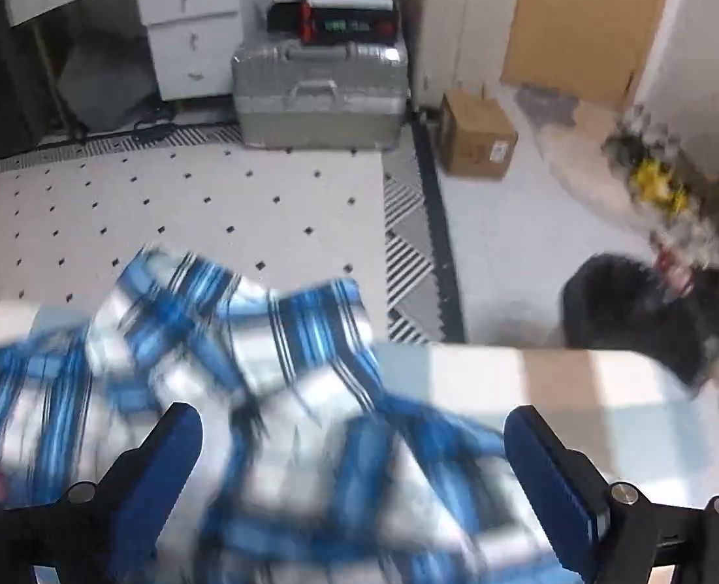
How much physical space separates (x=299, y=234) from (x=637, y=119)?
53.37 inches

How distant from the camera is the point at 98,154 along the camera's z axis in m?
1.158

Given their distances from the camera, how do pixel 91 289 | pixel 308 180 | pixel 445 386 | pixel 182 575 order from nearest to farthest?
1. pixel 182 575
2. pixel 445 386
3. pixel 91 289
4. pixel 308 180

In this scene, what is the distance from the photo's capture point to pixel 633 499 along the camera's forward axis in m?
0.061

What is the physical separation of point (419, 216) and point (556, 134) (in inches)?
28.27

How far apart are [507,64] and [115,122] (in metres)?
1.524

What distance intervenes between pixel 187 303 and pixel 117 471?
174mm

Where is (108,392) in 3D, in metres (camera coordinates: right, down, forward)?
(-0.159, 0.064, 0.215)

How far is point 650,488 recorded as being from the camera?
19.6cm

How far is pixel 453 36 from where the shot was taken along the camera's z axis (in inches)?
36.02

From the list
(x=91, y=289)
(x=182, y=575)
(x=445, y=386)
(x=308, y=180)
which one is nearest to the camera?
(x=182, y=575)

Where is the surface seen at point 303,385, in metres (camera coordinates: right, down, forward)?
(-0.031, 0.051, 0.217)

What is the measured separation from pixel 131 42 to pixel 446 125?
3.813 feet

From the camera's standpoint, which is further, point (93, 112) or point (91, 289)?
point (93, 112)

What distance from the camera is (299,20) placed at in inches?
33.09

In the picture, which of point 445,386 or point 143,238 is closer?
point 445,386

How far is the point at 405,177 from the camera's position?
105.7cm

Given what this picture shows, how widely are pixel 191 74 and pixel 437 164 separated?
2.681ft

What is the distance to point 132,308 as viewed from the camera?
230mm

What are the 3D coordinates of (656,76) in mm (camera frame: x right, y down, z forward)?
(1322, -954, 1230)

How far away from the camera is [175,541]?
0.170 m

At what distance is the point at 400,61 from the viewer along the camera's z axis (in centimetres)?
83.6

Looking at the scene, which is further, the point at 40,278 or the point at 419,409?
the point at 40,278
